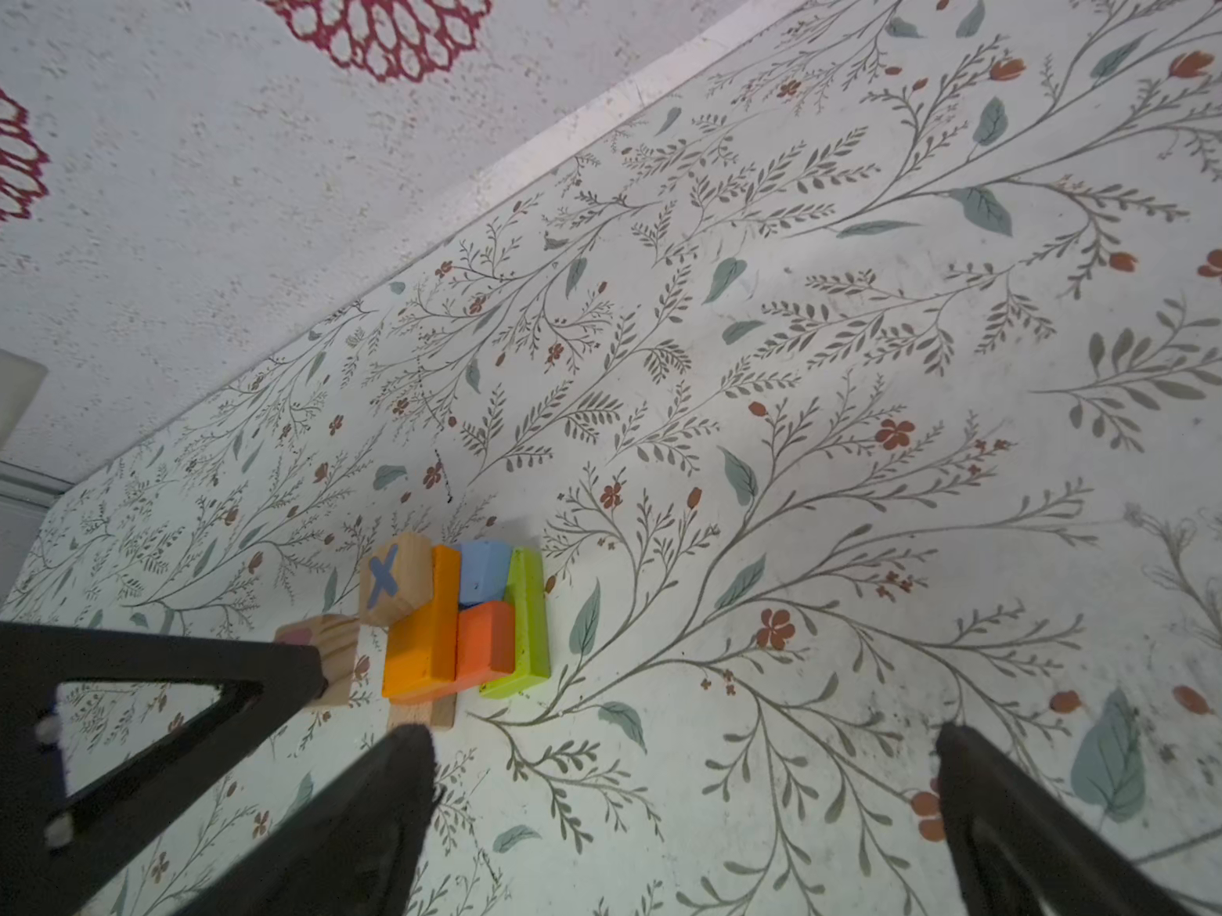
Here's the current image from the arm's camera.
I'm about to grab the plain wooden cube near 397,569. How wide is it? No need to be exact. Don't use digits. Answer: three centimetres
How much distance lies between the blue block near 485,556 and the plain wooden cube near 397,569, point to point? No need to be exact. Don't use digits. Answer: four centimetres
